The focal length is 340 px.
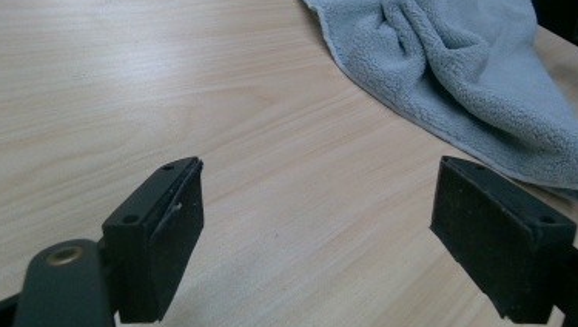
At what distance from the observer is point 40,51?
0.198 meters

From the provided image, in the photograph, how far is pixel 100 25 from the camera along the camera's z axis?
0.230m

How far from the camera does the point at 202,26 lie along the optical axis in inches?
10.34

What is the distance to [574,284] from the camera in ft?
0.204

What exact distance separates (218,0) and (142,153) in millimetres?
187

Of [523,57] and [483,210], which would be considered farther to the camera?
[523,57]

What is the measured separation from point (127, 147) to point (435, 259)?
0.579 feet

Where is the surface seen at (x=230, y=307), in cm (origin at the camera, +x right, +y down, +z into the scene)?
(-2.4, 6.0, 14.0)

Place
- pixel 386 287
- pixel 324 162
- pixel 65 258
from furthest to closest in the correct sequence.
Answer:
pixel 324 162 → pixel 386 287 → pixel 65 258

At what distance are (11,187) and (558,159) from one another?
320mm

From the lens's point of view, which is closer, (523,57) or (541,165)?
(541,165)

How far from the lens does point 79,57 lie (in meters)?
0.204

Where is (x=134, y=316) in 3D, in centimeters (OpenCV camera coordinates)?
(-3.2, 3.1, 6.9)

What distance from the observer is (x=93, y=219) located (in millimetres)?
146

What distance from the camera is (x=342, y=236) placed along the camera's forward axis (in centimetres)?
17.8

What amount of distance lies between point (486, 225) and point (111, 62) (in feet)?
0.724

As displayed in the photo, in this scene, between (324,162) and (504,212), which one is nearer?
(504,212)

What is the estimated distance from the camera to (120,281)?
0.066 metres

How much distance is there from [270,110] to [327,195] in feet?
0.232

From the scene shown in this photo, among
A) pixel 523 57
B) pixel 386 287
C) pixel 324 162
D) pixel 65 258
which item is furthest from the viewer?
pixel 523 57

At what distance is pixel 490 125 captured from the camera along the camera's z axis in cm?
26.4

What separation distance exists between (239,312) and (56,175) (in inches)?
4.14

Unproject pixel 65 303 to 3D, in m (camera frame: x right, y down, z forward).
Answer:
(-0.034, 0.021, 0.051)
